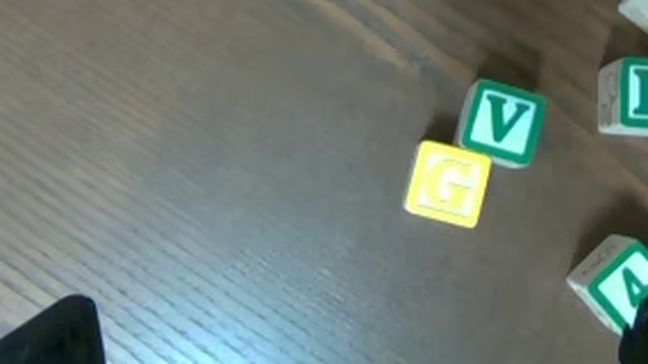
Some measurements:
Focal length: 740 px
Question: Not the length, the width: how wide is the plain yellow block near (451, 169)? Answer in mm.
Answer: It's about 30mm across.

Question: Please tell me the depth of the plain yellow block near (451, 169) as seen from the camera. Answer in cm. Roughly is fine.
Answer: Depth: 30cm.

